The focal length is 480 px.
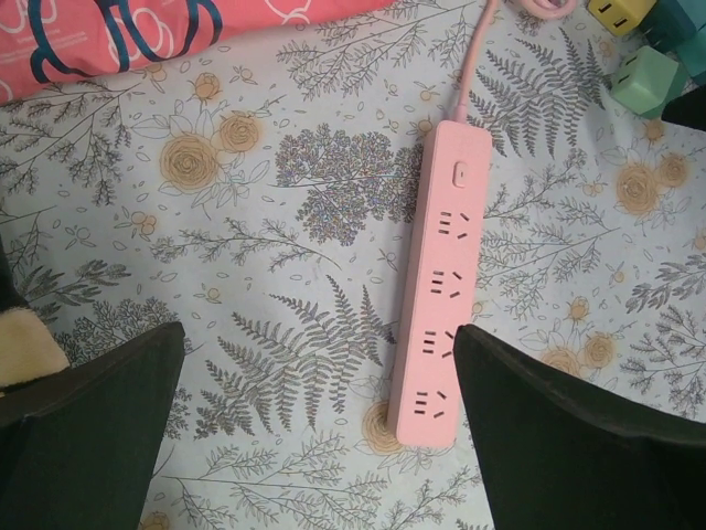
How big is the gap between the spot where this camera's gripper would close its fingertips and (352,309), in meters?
0.20

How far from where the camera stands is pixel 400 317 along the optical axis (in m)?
0.36

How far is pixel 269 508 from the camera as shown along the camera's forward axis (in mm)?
326

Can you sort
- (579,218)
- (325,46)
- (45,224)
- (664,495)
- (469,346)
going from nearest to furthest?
(664,495) → (469,346) → (45,224) → (325,46) → (579,218)

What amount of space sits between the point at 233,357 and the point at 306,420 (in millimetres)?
69

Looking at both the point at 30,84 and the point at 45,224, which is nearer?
the point at 30,84

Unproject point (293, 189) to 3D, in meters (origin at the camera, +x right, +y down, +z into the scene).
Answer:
(-0.043, -0.054, 0.342)

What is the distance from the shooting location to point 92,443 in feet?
0.29

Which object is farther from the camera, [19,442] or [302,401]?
[302,401]

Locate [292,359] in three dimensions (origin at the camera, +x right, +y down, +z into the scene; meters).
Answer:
(-0.043, 0.067, 0.336)

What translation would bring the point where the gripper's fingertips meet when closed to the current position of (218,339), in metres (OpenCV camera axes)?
(-0.083, 0.031, 0.175)

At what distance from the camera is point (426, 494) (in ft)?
1.17

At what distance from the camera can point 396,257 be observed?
0.36m

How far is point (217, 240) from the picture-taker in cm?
32.7

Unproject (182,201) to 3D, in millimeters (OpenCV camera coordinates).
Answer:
(-118, -44, 322)

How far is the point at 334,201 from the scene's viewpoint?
0.35 metres

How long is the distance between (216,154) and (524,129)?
244 millimetres

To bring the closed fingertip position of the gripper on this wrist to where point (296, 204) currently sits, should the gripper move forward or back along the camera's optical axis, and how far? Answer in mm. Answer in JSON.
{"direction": "forward", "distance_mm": 193}

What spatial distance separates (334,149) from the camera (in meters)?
0.35

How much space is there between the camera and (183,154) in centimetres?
32.4

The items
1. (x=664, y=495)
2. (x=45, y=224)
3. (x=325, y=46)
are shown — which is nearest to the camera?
(x=664, y=495)

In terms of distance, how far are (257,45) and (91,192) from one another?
0.16 meters

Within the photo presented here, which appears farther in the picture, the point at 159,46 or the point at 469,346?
the point at 159,46

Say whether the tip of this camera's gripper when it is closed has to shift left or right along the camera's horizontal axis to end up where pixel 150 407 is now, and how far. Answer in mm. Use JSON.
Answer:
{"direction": "left", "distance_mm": 41}

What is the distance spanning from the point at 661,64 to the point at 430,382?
318mm

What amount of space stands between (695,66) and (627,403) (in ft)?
1.51

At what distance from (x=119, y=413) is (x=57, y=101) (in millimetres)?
289
